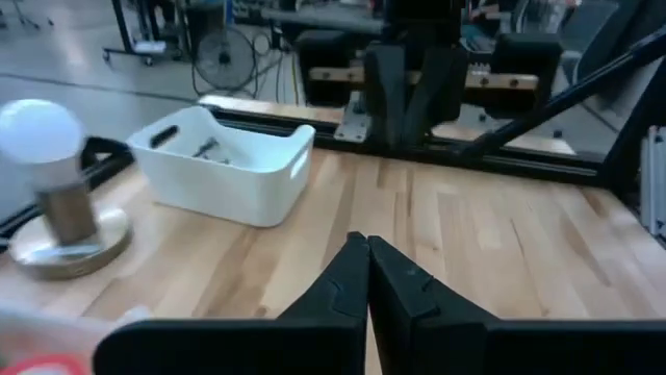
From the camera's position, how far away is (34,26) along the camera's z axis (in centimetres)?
448.9

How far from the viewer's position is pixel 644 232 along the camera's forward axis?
0.443m

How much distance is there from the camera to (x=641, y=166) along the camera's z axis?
48.1 centimetres

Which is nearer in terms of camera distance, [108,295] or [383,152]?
[108,295]

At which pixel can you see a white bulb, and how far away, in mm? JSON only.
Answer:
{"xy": [43, 135], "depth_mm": 272}

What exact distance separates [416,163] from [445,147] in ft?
0.193

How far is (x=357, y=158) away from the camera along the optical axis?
1.831 feet

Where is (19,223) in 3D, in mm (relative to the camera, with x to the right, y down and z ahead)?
(-339, 35, 357)

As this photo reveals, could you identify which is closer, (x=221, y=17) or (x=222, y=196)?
(x=222, y=196)

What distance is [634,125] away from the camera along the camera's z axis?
1.576ft

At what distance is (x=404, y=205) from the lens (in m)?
0.455

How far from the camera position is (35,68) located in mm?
3340

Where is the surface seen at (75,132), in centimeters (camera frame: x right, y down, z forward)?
(-23.0, -5.1, 29.4)

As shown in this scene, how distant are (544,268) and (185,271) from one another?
1.267 feet

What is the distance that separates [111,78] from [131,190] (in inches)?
141.10

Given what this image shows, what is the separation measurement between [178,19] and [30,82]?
1.598 meters

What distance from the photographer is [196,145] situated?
48.1 cm

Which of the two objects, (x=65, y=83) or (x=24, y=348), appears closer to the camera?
(x=24, y=348)
